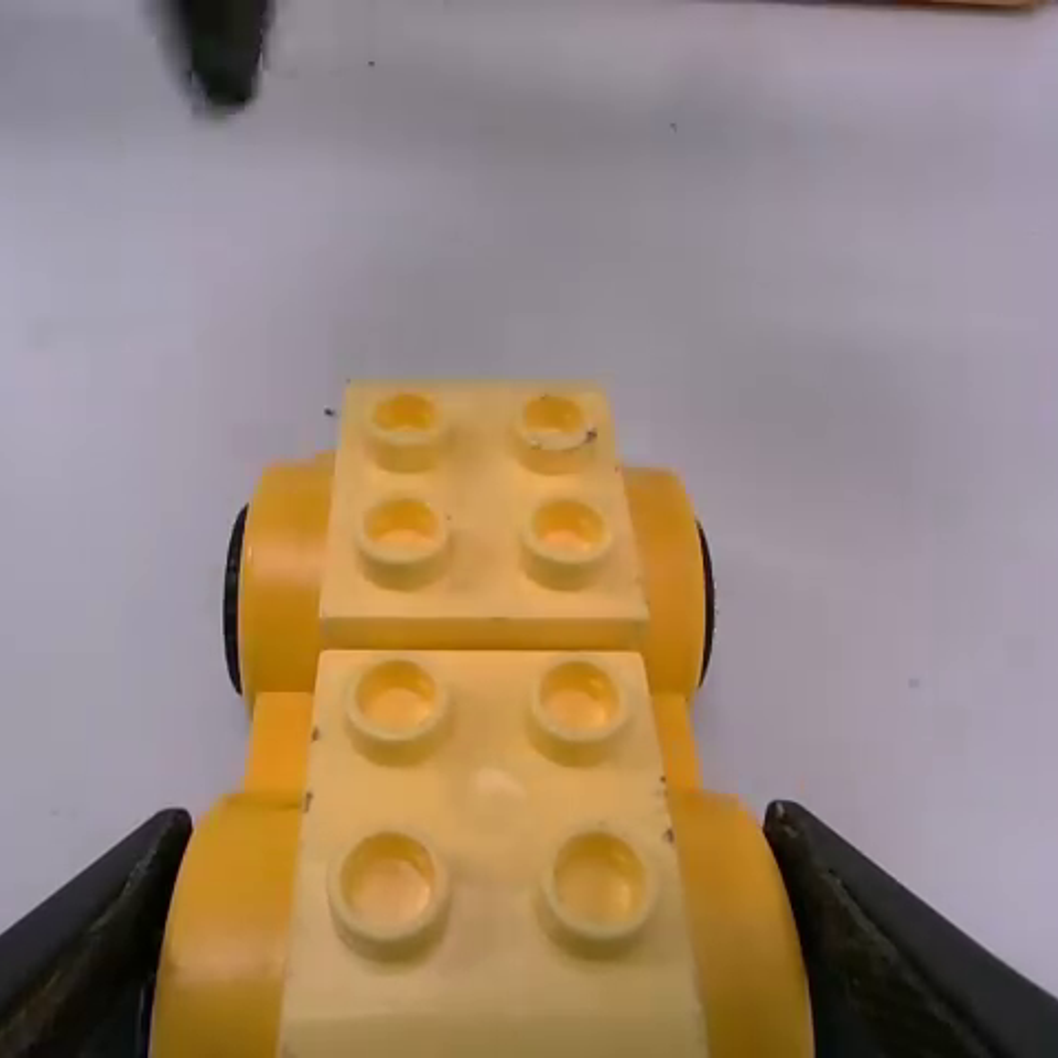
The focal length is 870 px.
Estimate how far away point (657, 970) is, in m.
0.067
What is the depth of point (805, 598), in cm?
14.0
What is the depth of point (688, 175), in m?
0.234
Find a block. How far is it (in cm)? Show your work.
Position in the image: (490, 902)
Edges: (298, 854), (675, 854)
Size in pixels = 675 - 298 = 377 px
Actual size ≈ 3.2 cm
Depth = focal length × actual size / size in pixels = 870 × 3.2 / 377 = 7.4 cm
